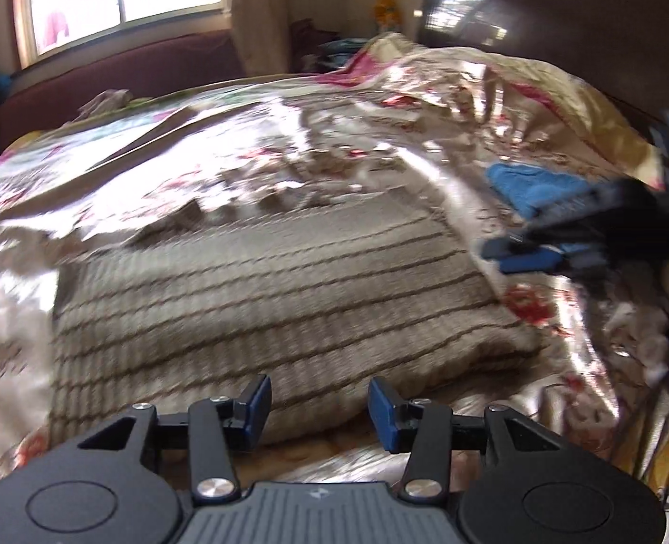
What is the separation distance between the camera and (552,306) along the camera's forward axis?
0.28m

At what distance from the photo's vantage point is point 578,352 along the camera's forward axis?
0.23 m

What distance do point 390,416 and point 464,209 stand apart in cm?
34.6

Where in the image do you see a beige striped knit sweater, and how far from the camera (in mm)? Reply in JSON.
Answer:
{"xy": [268, 303], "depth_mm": 245}

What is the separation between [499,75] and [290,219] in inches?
26.97

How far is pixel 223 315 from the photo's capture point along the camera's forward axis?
233 millimetres

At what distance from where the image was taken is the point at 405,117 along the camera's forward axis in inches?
26.99

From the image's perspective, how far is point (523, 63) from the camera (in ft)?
2.33

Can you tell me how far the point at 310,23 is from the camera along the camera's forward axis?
171.7cm

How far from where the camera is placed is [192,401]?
0.607 ft

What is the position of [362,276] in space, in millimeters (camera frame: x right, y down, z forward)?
(22, 3, 278)

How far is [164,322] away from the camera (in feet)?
0.75

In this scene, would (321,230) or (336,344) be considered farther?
(321,230)

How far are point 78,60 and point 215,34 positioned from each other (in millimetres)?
854

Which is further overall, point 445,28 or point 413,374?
point 445,28

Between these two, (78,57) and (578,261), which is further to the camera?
(78,57)

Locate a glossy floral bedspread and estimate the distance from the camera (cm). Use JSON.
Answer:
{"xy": [577, 128], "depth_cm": 59.0}

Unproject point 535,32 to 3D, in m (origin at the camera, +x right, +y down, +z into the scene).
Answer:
(0.694, -0.844, 0.871)

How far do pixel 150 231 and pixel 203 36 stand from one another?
191.3 cm
